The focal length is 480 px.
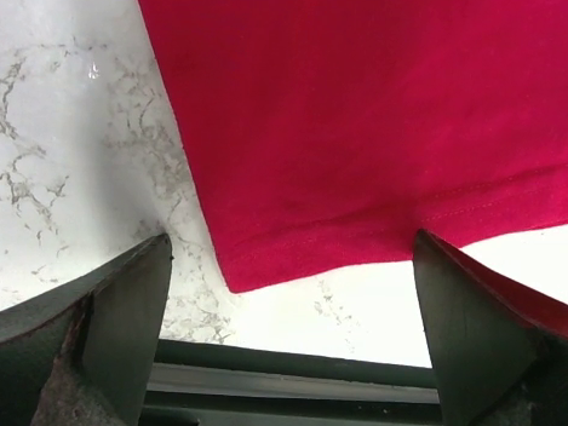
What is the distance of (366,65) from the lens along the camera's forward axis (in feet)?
0.404

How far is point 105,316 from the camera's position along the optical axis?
10.0cm

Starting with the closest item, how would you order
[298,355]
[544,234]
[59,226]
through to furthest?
1. [59,226]
2. [544,234]
3. [298,355]

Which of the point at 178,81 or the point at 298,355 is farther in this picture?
the point at 298,355

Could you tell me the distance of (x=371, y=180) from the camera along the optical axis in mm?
145

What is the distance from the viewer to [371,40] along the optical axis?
0.391ft

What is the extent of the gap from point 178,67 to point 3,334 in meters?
0.072

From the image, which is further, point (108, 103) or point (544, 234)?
point (544, 234)

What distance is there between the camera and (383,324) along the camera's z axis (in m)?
0.189

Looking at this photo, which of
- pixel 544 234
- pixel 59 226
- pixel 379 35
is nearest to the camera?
pixel 379 35

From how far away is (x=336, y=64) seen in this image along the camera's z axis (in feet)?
0.401

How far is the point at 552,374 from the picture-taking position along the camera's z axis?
6.9 cm

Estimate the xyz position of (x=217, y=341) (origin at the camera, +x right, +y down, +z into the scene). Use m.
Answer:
(-0.025, 0.049, 0.184)

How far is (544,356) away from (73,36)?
0.387 feet

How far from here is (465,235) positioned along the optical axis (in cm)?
16.0

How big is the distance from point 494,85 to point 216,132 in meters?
0.079

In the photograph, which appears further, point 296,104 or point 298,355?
point 298,355

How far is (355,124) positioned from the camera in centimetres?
13.3

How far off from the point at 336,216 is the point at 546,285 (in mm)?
96

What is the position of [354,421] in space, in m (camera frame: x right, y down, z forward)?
(0.033, 0.097, 0.224)

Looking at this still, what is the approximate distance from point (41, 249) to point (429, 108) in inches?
4.92

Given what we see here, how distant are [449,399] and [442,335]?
0.015 meters

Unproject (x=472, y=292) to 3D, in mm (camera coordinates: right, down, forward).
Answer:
(39, 16, 99)
